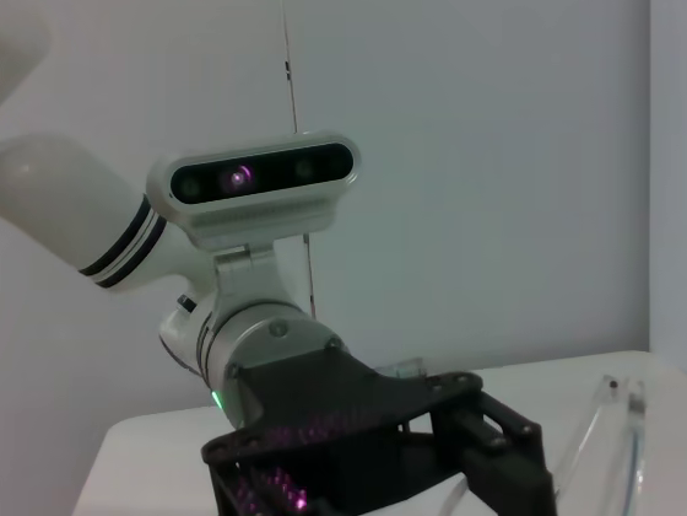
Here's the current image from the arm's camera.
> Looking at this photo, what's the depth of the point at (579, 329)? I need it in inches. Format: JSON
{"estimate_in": 31.6}
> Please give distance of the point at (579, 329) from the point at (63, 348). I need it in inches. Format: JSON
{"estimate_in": 21.0}
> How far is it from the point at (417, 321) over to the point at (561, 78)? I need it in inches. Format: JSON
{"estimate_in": 11.1}
